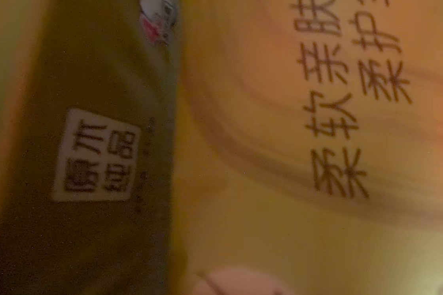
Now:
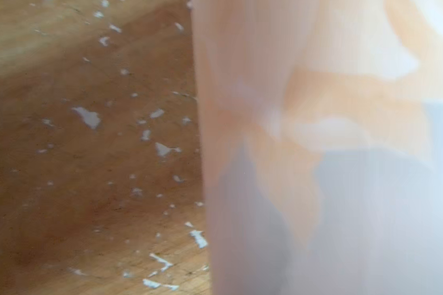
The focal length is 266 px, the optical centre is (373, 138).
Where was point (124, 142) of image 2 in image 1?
out of view
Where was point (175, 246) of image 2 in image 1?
out of view
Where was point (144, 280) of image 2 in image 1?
out of view
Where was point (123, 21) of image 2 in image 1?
out of view
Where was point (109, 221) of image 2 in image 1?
out of view
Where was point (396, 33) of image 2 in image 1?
out of view
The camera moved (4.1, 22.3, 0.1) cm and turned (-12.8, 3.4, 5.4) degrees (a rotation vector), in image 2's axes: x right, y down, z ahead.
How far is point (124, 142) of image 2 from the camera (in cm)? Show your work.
Same point in image 1: out of view, so can't triangulate
Estimated depth ≈ 18.1 cm
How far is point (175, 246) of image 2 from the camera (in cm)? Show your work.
Same point in image 1: out of view, so can't triangulate
Estimated depth ≈ 18.5 cm
